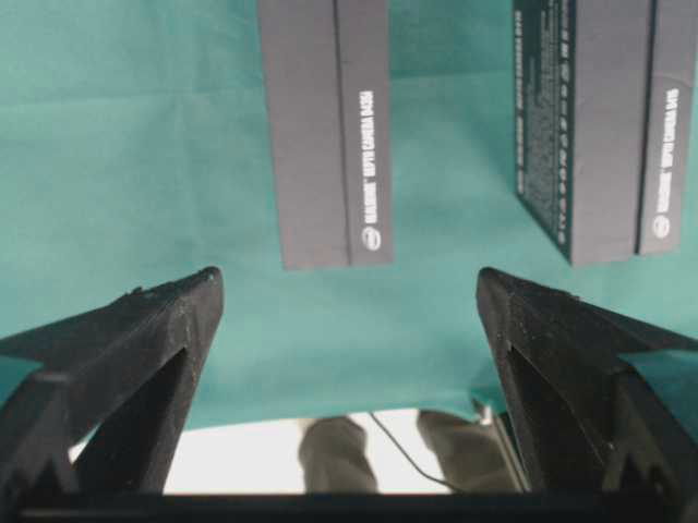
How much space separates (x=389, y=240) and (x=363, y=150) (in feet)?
0.149

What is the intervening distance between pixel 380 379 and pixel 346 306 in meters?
0.062

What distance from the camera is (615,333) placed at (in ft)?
0.368

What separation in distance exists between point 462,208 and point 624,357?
1.071 ft

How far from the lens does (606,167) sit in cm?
32.7

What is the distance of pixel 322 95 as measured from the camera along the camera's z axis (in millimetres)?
293

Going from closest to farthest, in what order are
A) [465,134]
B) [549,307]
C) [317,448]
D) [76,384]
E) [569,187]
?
[76,384], [549,307], [569,187], [465,134], [317,448]

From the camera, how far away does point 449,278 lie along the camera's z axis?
444mm

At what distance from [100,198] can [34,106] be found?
61 millimetres

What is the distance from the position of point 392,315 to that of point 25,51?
10.28 inches

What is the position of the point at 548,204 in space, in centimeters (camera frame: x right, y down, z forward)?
(11.2, -2.8, 36.9)

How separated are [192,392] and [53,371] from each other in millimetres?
54

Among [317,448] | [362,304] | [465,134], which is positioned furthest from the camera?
[317,448]

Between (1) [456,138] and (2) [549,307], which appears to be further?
(1) [456,138]

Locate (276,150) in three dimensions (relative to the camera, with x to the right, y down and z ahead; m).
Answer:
(-0.027, -0.046, 0.303)

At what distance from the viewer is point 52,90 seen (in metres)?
0.366

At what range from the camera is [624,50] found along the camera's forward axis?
303 mm

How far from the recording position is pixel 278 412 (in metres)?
0.473

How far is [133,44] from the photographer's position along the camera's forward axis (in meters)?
0.360

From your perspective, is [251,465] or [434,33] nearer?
[434,33]

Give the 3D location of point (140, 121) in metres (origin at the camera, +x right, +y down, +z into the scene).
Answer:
(-0.108, -0.073, 0.378)

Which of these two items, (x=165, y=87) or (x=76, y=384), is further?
(x=165, y=87)

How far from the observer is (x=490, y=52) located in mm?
382
